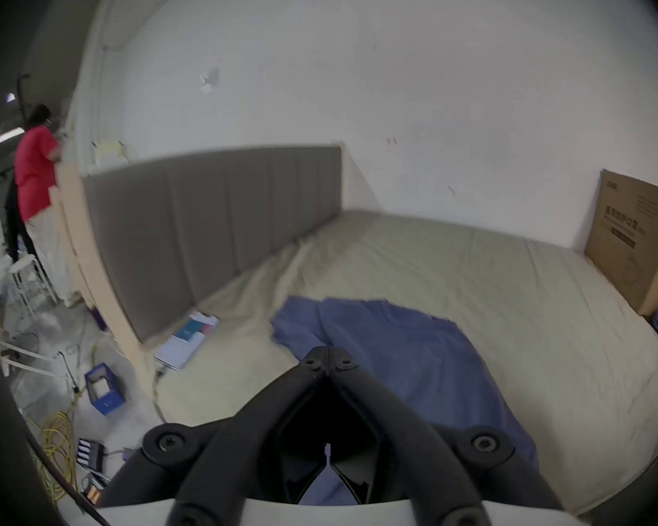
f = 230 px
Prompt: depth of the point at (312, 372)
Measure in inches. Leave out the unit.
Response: 3.4

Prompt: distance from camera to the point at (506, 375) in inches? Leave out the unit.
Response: 12.0

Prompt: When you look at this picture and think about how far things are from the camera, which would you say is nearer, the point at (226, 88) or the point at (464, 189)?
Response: point at (464, 189)

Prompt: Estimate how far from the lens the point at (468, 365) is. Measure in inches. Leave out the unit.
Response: 13.5

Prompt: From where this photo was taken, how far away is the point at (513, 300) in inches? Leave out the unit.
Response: 19.3

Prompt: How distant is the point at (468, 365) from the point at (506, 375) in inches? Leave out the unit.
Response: 3.2

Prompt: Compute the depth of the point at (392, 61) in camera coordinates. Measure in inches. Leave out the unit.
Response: 32.8

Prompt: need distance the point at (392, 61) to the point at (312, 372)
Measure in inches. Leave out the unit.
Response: 52.9

